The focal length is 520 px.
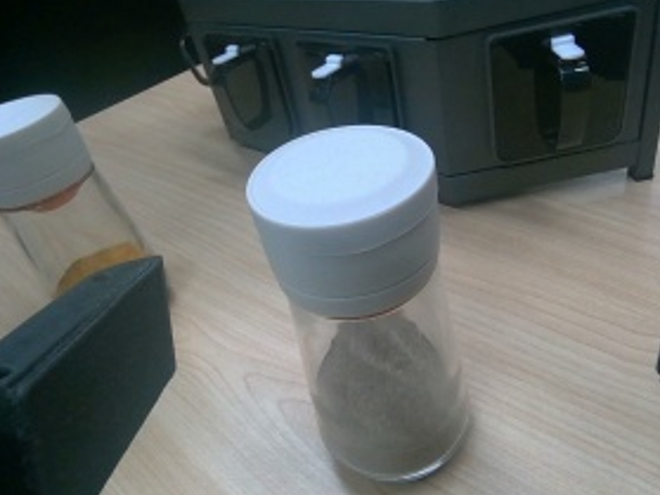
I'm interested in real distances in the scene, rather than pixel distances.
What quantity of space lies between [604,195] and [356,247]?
0.278 metres

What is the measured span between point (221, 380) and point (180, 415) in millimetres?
28

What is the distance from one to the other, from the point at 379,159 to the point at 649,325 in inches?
7.59

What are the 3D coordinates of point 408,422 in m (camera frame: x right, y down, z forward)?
(0.031, 0.068, 0.200)

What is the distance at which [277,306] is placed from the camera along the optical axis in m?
0.336

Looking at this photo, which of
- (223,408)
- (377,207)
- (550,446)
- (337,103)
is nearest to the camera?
(377,207)

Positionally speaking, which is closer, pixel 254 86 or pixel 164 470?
pixel 164 470

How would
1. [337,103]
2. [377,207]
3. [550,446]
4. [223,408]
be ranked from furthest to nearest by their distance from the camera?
1. [337,103]
2. [223,408]
3. [550,446]
4. [377,207]

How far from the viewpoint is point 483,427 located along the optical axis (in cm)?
23.7

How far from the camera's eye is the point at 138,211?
482mm

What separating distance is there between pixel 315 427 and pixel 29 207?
187mm

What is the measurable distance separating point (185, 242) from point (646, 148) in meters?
0.348

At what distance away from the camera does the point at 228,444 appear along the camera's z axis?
0.864ft

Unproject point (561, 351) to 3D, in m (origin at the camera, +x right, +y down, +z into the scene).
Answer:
(0.120, 0.054, 0.258)

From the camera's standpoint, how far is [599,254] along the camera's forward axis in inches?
12.02

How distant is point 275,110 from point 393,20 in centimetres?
16.1

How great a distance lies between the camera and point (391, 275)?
0.154m

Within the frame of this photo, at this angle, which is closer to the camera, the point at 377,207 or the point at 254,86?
the point at 377,207

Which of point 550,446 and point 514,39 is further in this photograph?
point 514,39

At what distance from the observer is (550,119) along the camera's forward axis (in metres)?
0.317

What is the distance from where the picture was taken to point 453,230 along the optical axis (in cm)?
35.6

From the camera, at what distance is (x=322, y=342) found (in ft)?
0.586

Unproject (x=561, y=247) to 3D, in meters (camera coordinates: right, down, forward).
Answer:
(0.148, 0.000, 0.318)
